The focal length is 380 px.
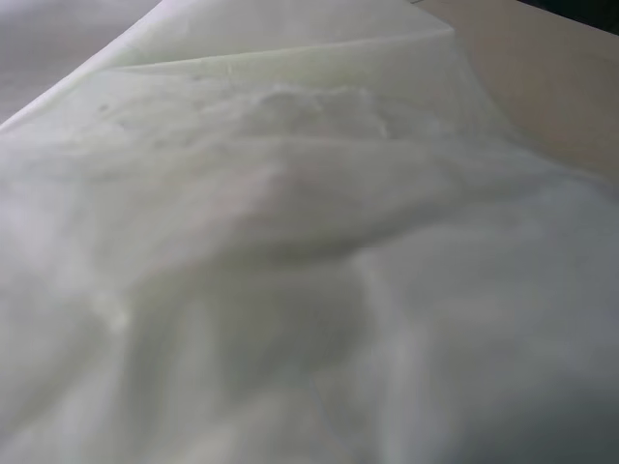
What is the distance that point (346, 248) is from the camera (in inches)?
6.63

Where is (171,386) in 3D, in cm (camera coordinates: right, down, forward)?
(-4.8, 5.2, 12.8)

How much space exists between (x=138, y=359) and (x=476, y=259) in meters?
0.140

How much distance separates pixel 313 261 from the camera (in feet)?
0.526

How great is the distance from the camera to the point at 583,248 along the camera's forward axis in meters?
0.158

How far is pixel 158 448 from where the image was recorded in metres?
0.119

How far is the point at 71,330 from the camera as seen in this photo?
146 mm

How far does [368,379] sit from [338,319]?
2.5 cm

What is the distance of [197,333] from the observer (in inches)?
5.18

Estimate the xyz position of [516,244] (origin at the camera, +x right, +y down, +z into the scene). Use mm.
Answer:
(87, 5, 163)

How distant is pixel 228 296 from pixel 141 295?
0.109 ft

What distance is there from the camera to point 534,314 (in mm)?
149

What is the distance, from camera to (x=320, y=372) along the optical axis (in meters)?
0.153

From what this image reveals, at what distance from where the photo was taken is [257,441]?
11.6 cm

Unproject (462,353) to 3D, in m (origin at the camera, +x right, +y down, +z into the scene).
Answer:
(0.056, 0.045, 0.143)

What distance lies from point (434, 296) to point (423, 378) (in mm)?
37

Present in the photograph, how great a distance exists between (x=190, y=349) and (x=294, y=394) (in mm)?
44

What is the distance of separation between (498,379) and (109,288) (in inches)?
5.84
